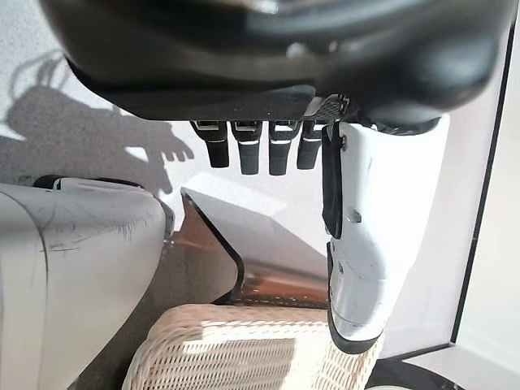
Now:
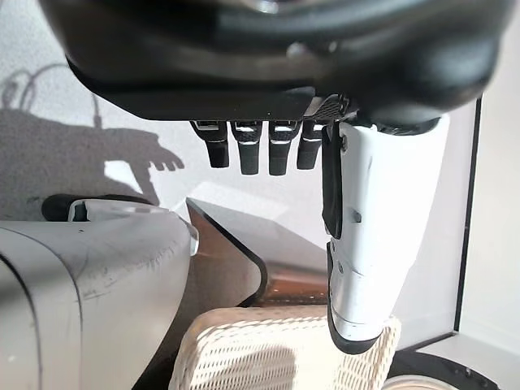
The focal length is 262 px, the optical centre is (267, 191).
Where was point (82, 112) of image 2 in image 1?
[79, 93]
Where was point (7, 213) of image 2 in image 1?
out of view
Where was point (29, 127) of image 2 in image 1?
[25, 105]
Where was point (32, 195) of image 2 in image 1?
[24, 173]
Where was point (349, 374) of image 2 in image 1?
[327, 381]
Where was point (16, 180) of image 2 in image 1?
[9, 158]
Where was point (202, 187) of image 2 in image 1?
[198, 177]
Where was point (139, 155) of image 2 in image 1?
[135, 141]
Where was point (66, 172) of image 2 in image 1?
[59, 153]
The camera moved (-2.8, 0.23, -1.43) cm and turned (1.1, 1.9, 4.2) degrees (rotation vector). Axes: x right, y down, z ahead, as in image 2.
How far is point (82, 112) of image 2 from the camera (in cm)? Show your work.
In image 1: (79, 93)
Lens distortion: small
Without the rotation = (79, 93) rotated by (-1.1, -1.9, -4.2) degrees = (60, 111)
Parallax in x = 60 - 82 = -22 px
Pixels from centre = 60 - 267 = -207 px
Depth = (focal length × move right - pixels from centre × move ahead) / parallax = (262 × (-2.8) - (-207) × (-1.43)) / (-22) = (-733.6 - 296.01) / (-22) = -1029.61 / (-22) = 46.8 cm
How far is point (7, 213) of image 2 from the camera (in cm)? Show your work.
In image 1: out of view, so can't triangulate
Estimated depth ≈ 42.5 cm
